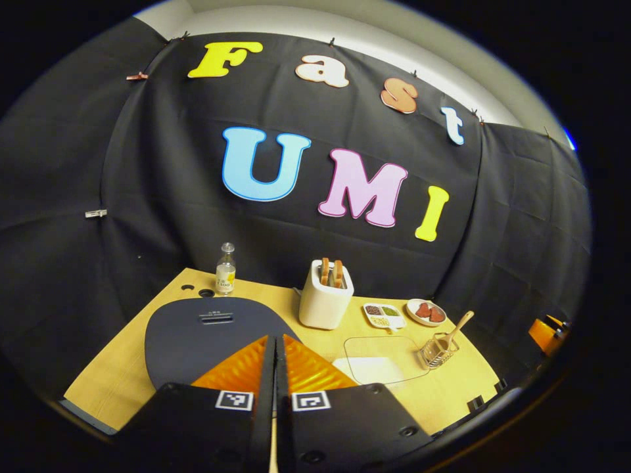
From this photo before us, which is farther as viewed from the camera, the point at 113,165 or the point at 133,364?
the point at 113,165

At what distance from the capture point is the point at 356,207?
84.7cm

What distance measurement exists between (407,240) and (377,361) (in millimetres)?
652

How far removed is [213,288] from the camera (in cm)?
65.2

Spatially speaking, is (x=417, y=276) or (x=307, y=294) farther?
(x=417, y=276)

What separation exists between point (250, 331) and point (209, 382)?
0.22 metres

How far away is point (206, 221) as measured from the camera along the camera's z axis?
2.319 feet

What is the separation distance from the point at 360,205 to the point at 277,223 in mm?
350

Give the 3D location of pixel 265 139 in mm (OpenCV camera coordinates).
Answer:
(-171, -418, 701)

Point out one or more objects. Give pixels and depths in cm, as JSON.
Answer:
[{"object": "black desk mat", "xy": [211, 334], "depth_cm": 23.8}, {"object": "bottle", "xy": [225, 276], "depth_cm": 61.7}]

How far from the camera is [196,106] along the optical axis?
59.2 cm

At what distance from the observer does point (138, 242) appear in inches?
24.75

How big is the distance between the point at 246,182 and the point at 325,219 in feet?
1.12

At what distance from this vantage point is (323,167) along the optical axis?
2.554 feet

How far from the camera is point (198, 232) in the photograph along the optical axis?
70.4 centimetres

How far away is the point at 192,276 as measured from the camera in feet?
2.24

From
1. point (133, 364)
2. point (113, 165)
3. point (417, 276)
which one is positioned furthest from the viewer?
point (417, 276)

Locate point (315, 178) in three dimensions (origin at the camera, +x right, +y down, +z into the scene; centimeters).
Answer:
(0.4, -25.3, 78.2)
